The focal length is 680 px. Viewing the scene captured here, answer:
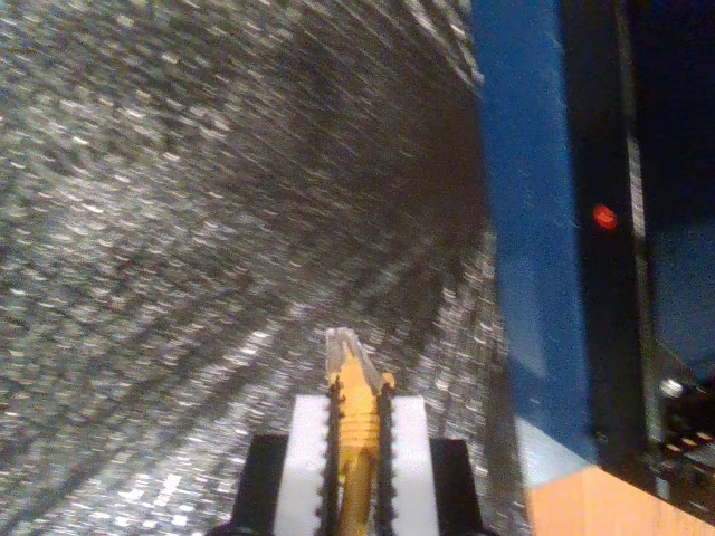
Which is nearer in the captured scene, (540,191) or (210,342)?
(210,342)

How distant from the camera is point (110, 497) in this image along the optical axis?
235mm

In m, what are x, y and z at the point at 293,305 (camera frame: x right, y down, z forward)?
(-0.028, 0.016, 0.261)

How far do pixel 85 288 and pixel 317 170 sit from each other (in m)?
0.09

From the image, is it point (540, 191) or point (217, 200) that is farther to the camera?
point (540, 191)

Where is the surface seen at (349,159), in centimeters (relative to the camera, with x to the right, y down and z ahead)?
(-0.6, -4.2, 26.8)

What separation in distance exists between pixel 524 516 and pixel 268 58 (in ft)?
0.76

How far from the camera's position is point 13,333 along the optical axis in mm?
220

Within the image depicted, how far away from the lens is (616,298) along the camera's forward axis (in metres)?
0.37

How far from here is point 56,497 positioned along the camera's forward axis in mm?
228

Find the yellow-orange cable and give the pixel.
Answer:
(354, 448)

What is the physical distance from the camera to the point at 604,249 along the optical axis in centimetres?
36.3

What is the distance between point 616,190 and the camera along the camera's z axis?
1.151ft

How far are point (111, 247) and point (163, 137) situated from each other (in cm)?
4.2

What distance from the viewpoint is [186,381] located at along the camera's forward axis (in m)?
0.24

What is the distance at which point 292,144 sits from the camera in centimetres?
25.7

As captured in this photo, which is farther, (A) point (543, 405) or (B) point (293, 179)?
(A) point (543, 405)

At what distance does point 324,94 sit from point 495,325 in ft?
0.41
